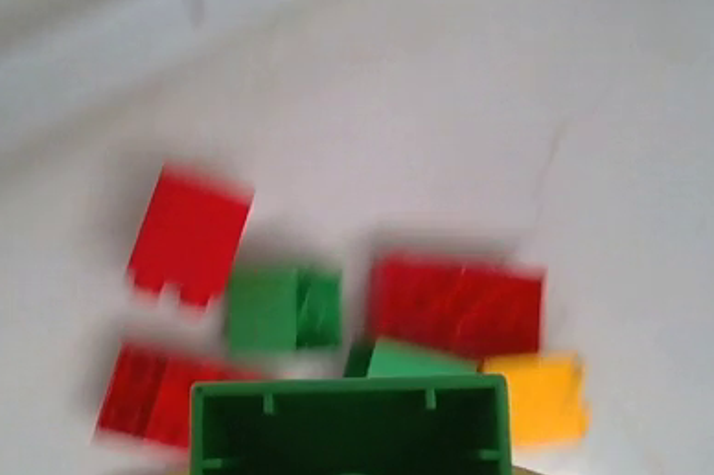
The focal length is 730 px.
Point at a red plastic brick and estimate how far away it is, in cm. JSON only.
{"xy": [192, 225], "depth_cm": 23.9}
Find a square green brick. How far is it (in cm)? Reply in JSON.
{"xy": [282, 308], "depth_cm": 24.5}
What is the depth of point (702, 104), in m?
0.329
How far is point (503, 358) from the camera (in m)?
0.266
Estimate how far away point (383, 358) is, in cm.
24.9
